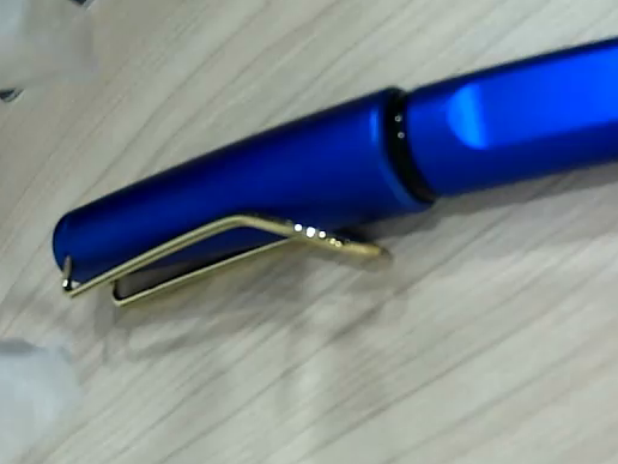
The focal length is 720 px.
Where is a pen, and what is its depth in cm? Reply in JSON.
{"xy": [383, 154], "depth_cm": 7.0}
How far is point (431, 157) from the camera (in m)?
0.069
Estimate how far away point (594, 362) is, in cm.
6.1
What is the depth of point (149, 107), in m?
0.113
